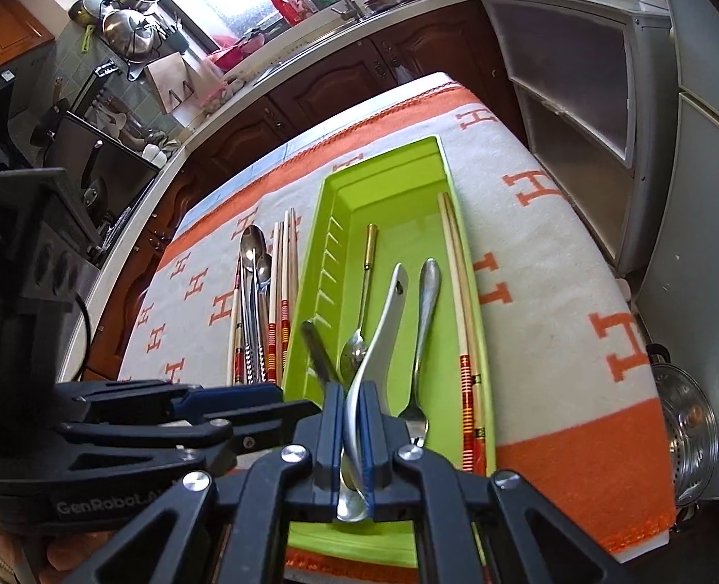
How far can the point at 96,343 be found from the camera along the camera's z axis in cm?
47.5

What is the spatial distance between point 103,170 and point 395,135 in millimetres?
1045

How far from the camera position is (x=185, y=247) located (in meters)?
0.535

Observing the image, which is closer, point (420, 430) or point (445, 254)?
point (420, 430)

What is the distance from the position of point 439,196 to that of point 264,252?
20.2 centimetres

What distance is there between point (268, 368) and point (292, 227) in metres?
0.174

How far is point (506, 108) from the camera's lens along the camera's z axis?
876 millimetres

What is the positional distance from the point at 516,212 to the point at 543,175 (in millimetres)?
55

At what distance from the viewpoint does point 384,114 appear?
42.7cm

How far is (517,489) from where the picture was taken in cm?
5.9

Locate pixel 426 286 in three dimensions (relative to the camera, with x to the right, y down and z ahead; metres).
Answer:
(0.046, -0.004, 0.216)

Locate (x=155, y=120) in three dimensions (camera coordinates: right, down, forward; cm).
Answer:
(-79.8, -70.1, 92.9)

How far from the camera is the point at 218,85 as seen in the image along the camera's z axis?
1132mm

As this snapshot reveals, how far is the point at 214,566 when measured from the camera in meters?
0.048

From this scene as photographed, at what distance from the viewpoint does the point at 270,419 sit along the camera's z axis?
4.64 inches

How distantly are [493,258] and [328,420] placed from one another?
16.7 centimetres

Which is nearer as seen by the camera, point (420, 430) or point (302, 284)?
point (420, 430)

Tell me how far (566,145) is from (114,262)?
1.182m

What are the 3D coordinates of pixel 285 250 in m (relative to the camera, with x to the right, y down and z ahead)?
(-0.079, -0.045, 0.332)

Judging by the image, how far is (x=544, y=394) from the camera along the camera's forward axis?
0.144 metres

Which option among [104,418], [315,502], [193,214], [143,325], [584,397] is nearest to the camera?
[315,502]

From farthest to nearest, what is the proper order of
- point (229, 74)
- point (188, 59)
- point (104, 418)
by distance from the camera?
point (229, 74) > point (188, 59) > point (104, 418)

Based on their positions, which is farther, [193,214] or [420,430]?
[193,214]
